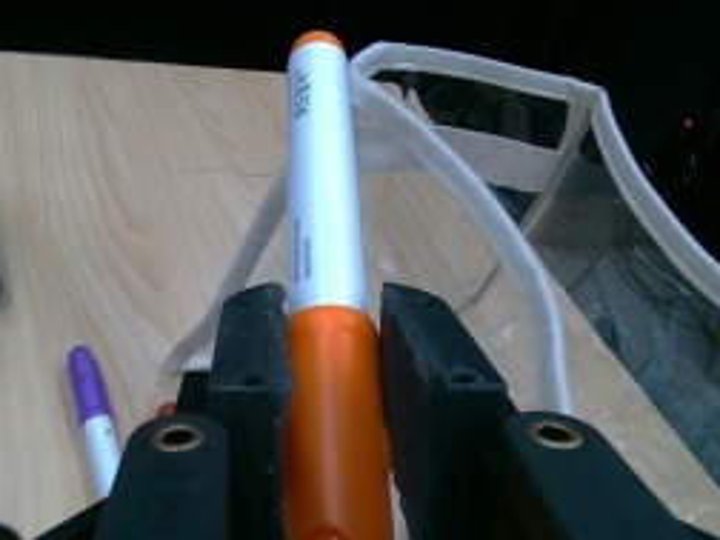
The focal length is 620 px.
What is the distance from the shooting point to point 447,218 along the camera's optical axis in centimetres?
56.6

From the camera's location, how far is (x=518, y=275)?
0.652 ft

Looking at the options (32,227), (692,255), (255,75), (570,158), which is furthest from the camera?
(255,75)

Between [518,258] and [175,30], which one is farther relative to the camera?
[175,30]

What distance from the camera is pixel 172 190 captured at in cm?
45.6

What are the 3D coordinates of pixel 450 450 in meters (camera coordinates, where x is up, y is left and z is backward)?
(-0.021, -0.010, -0.075)

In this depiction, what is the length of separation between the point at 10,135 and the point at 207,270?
0.18 meters

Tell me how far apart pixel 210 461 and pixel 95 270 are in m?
0.35

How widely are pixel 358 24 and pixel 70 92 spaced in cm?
106.3

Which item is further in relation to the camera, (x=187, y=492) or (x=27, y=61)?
(x=27, y=61)

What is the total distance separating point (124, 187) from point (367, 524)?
0.41 m

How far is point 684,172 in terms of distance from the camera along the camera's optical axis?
1918mm

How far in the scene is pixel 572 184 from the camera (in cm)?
34.4

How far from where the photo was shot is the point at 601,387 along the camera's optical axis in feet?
1.60

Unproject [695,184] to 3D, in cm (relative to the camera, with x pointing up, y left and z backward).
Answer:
(24.9, -97.3, -196.4)

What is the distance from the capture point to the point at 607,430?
18.06 inches

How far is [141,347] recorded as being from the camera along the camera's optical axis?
13.91 inches

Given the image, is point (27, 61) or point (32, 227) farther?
point (27, 61)

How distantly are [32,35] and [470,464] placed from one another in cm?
143.1

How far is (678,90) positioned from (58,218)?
151.3 centimetres

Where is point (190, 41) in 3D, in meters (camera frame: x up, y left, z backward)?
(0.503, 0.375, -1.345)

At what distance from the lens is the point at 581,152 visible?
32.6 centimetres

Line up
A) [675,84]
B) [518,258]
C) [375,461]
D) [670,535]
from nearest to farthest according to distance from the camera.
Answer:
[670,535] → [375,461] → [518,258] → [675,84]
